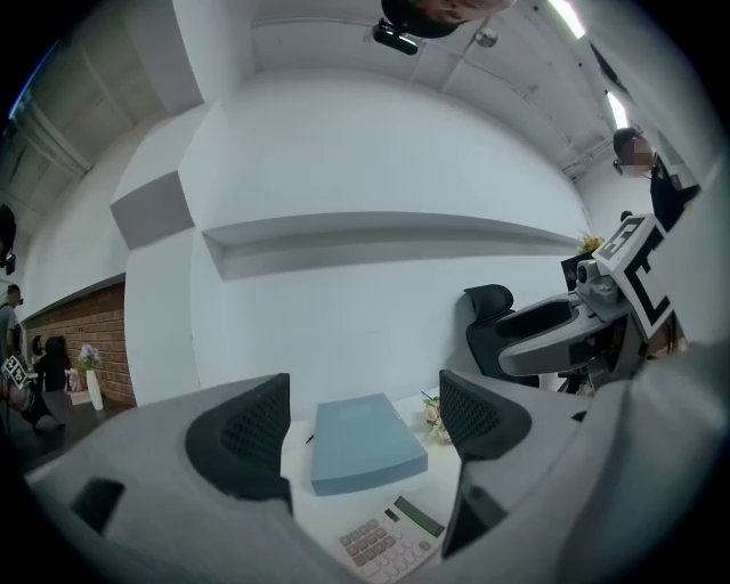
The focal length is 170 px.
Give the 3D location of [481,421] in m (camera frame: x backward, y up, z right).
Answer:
(-0.048, -0.050, 0.044)

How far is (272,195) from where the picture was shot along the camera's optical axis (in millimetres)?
527

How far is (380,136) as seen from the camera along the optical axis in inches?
26.87

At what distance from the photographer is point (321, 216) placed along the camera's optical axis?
56.9 centimetres

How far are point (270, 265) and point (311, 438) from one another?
2.118 ft

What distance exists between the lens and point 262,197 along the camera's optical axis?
51.9 centimetres

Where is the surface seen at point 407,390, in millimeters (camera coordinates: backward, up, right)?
(-668, -437, 187)

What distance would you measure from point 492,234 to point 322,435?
131.4cm

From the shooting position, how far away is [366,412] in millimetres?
455

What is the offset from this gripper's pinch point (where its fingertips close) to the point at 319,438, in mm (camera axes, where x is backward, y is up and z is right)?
(-233, -320, -119)

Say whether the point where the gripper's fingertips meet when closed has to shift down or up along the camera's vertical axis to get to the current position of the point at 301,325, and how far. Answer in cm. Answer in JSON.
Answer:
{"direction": "down", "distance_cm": 8.5}

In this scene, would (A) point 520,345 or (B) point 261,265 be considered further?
(B) point 261,265

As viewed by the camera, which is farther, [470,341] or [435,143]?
[435,143]

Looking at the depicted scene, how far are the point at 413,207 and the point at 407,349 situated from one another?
23.28 inches

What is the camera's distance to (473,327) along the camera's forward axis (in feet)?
2.101

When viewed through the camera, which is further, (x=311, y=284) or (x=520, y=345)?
(x=311, y=284)

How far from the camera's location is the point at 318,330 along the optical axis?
64.3 centimetres

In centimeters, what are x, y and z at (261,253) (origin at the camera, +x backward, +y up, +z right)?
(-64.4, 15.0, -42.7)

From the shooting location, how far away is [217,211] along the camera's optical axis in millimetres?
477

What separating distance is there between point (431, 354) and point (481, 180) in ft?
3.258

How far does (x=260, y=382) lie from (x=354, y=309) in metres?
0.624

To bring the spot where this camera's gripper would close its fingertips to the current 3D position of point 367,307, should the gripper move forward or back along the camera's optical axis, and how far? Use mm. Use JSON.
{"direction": "forward", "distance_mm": 587}

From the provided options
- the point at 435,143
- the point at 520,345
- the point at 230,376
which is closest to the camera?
the point at 520,345

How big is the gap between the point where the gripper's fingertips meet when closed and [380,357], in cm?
60.7

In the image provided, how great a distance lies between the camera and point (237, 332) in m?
0.577

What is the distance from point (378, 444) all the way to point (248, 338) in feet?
1.900

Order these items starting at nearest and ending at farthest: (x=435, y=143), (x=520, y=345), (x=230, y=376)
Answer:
(x=520, y=345) → (x=230, y=376) → (x=435, y=143)
